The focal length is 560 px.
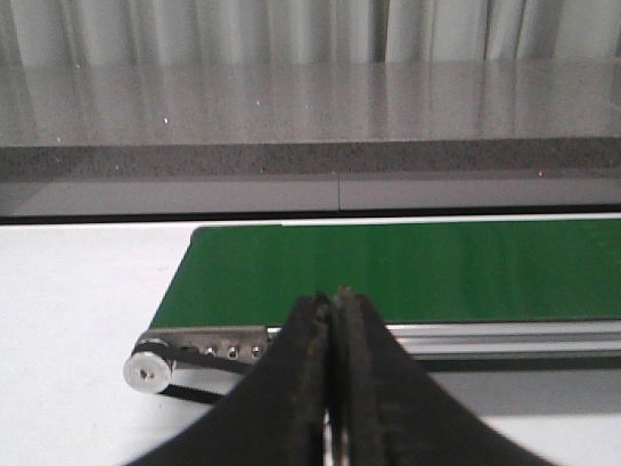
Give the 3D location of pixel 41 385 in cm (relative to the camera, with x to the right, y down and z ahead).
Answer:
(-19.4, 11.0, 42.3)

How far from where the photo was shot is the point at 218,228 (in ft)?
1.631

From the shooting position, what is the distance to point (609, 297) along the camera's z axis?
371mm

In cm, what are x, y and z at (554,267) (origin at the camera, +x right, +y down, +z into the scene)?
(18.0, 2.5, 41.2)

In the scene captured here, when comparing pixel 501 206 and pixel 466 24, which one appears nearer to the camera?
pixel 501 206

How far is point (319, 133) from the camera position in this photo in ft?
2.206

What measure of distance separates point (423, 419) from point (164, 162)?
24.55 inches

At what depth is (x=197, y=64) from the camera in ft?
3.985

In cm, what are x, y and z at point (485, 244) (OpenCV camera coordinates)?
(14.2, 0.9, 45.2)

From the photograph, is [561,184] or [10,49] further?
[10,49]

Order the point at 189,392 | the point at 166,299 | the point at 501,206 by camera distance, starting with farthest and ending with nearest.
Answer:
the point at 501,206 > the point at 166,299 > the point at 189,392

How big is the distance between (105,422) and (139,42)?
1016 mm

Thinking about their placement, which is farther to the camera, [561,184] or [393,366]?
[561,184]

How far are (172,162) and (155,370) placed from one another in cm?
36.4

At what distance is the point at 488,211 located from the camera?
687 millimetres

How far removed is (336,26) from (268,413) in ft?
4.074

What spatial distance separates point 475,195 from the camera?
2.219ft

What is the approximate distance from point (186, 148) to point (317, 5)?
26.75 inches

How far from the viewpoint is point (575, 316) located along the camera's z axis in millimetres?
354

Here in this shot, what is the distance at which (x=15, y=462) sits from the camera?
1.183ft

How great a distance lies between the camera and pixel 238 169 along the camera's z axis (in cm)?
65.8

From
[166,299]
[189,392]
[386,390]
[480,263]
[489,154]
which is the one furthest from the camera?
[489,154]

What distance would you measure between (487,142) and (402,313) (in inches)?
13.50
